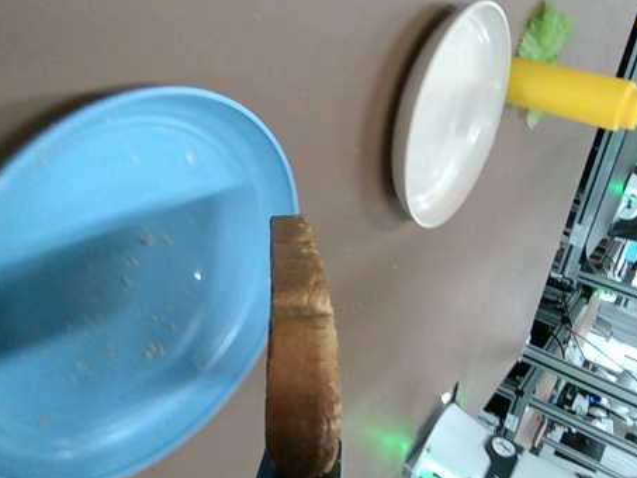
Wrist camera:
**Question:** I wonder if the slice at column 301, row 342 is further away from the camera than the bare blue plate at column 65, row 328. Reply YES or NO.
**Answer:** NO

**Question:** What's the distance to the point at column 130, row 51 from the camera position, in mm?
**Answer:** 243 mm

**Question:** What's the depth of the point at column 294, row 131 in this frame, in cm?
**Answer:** 35.2 cm

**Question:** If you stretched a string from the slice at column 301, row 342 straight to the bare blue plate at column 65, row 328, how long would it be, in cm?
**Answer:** 17.0 cm

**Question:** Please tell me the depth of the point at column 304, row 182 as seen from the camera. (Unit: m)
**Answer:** 0.379 m

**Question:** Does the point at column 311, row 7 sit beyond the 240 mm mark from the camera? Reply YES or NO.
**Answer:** YES

